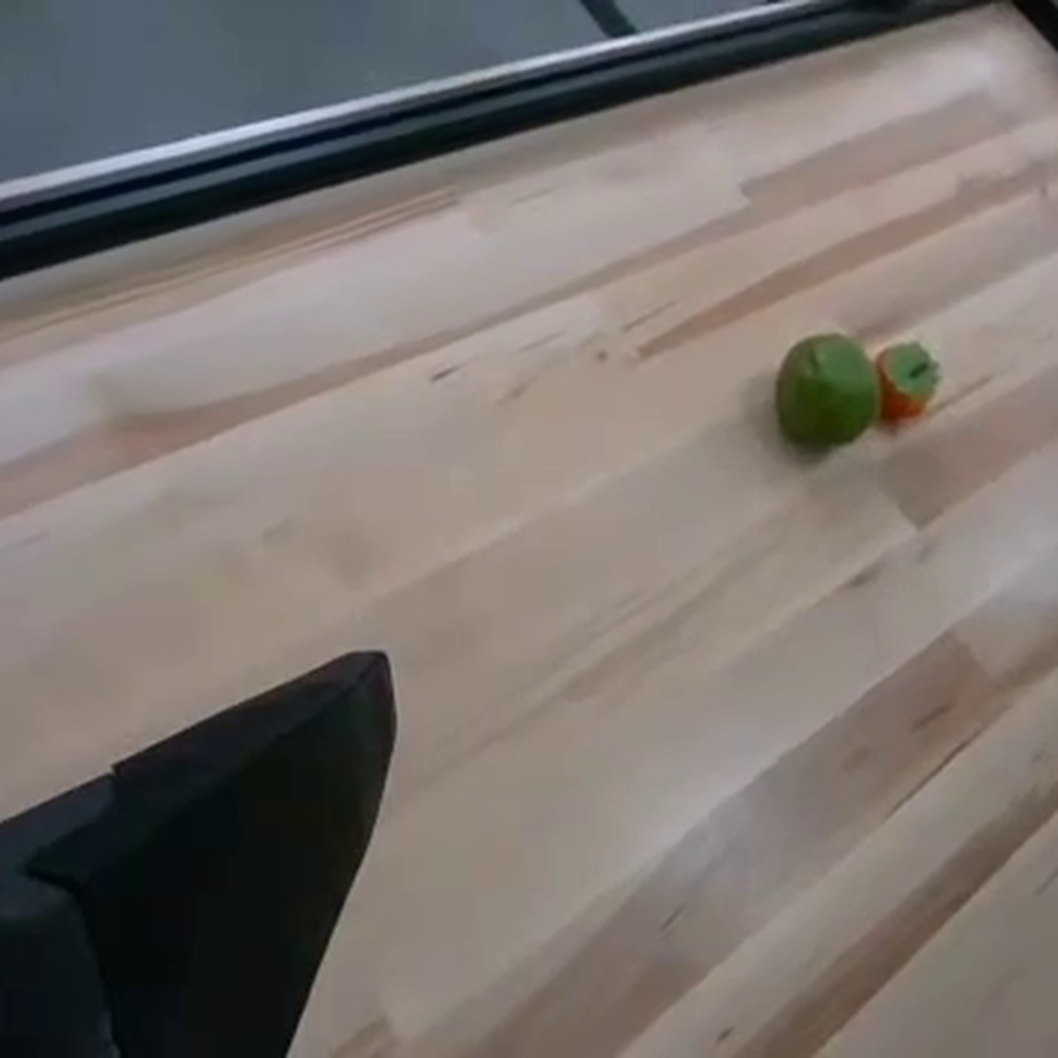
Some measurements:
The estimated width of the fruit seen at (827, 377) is 1.7 inches.
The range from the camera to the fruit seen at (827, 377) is 16.4 inches.
